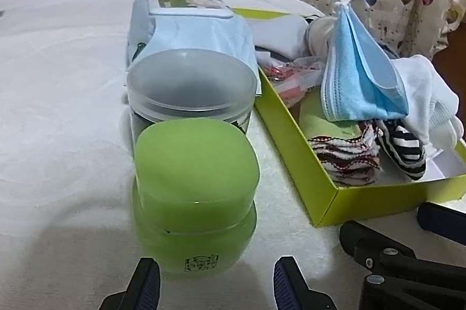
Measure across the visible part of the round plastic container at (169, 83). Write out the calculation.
Real size ≈ 6.7 cm
Edge pixels: (128, 98), (256, 86)
Apparent size = sqrt((256 - 128)^2 + (98 - 86)^2) = 129 px
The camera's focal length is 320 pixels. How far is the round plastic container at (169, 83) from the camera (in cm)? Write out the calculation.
Distance = focal length * real size / apparent size = 320 * 6.7 / 129 = 16.6 cm
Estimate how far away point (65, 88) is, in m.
0.251
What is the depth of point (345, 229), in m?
0.169
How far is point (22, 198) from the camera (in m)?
0.170
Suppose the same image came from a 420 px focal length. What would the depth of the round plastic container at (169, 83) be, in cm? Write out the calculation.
Distance = focal length * real size / apparent size = 420 * 6.7 / 129 = 21.8 cm
